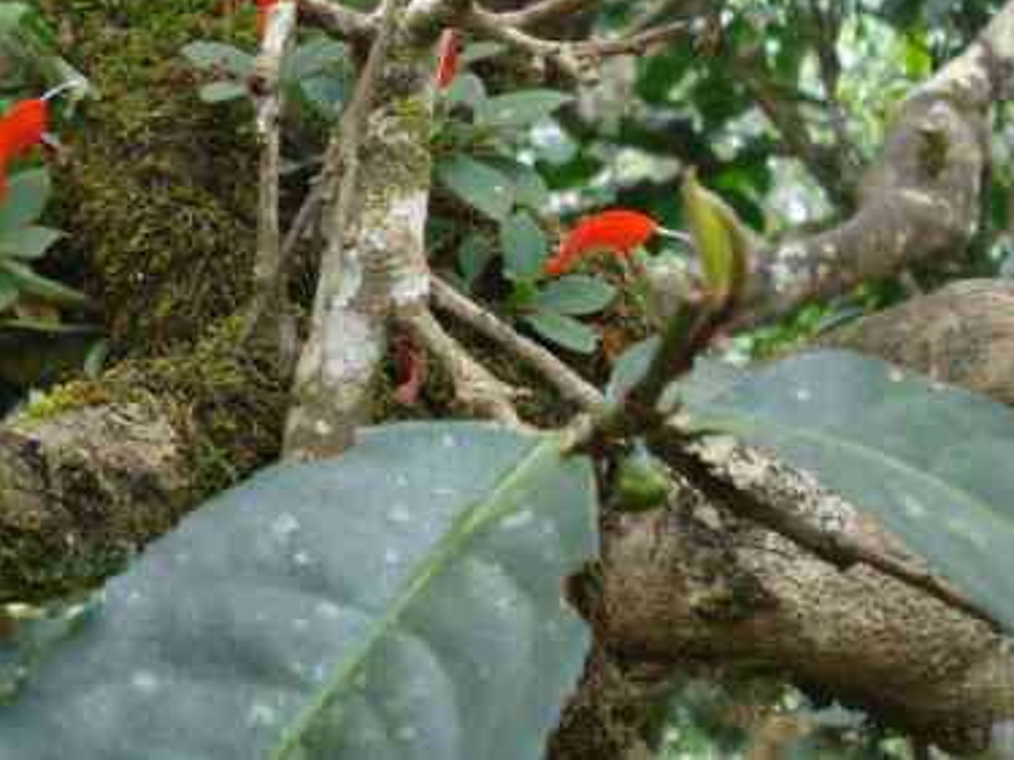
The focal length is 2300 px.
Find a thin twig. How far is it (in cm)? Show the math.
Pixel: (271, 174)
Edges: (274, 6), (282, 369)
Size in the image = √((282 − 274)² + (369 − 6)²) = 363 px
Actual size ≈ 11.7 cm
Depth = focal length × actual size ÷ size in the image = 2300 × 11.7 ÷ 363 = 74.1 cm
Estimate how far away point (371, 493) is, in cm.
60.6
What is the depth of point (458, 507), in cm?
60.5
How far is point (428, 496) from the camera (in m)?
0.606
